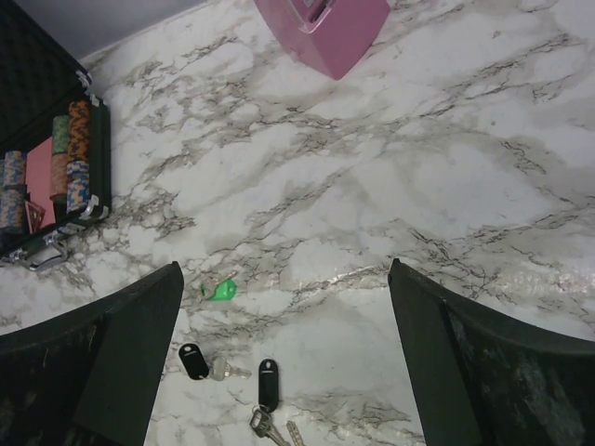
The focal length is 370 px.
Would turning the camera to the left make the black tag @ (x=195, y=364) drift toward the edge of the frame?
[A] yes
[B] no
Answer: [B]
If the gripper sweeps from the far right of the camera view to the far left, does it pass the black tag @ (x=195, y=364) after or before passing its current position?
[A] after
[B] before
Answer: [A]
